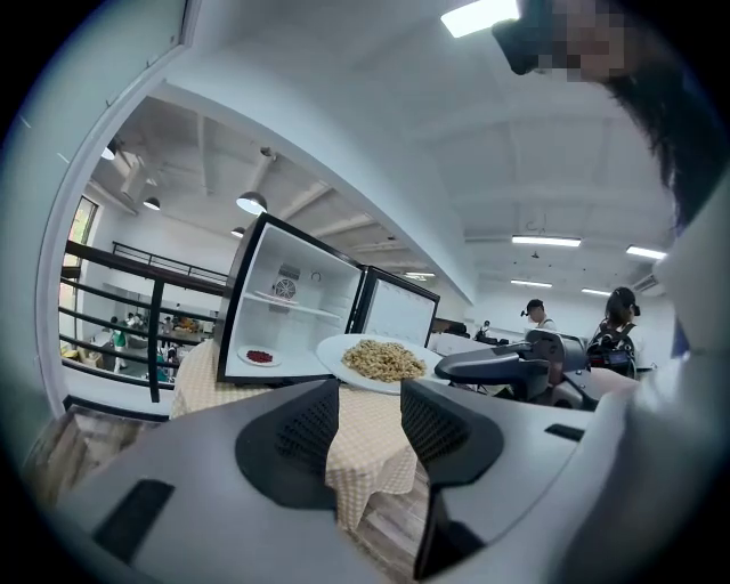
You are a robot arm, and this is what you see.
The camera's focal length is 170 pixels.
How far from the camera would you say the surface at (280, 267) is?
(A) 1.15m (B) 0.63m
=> B
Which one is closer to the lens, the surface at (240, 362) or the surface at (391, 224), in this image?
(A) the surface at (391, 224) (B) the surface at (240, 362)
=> B
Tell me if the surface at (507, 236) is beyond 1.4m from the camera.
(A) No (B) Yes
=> B
